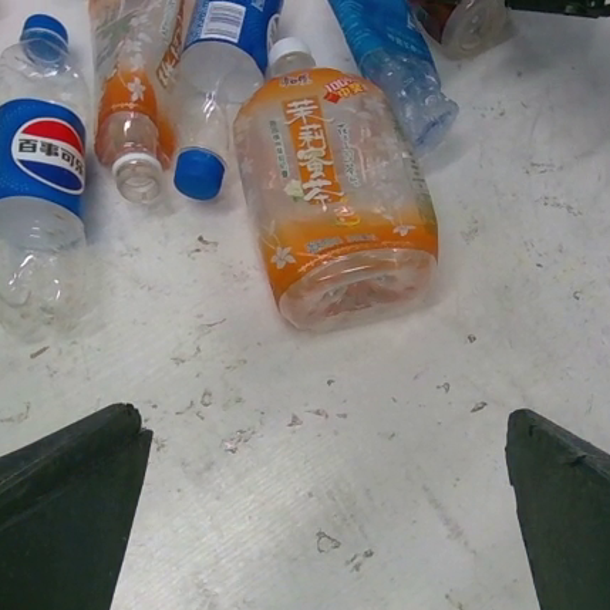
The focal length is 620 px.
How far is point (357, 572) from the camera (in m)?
0.34
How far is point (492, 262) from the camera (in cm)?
41.1
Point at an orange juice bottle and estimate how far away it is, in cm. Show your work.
Pixel: (332, 177)
Endpoints: (247, 201), (413, 156)
Span in the image = √((413 - 247)² + (201 - 156)²) = 172 px
Actual span ≈ 10.2 cm
Distance = focal length · actual span / span in the image = 620 · 10.2 / 172 = 36.8 cm
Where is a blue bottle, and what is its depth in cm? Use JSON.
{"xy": [386, 43], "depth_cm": 39.9}
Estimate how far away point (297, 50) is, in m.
0.42
